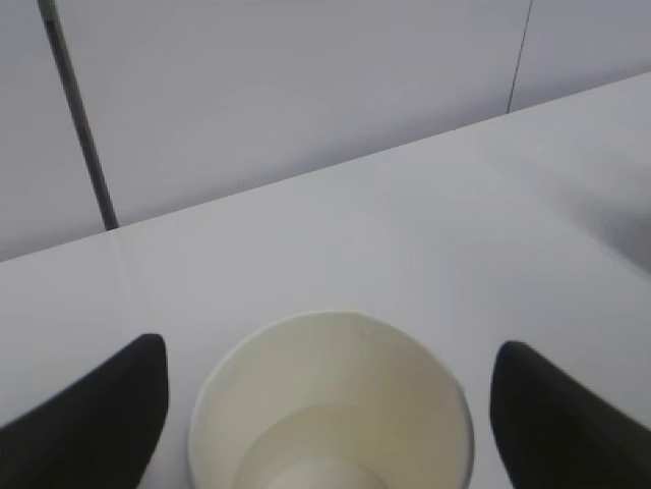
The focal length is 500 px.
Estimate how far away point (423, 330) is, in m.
0.262
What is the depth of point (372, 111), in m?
0.419
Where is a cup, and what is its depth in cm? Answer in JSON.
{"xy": [332, 406], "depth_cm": 17.3}
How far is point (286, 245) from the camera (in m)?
0.322
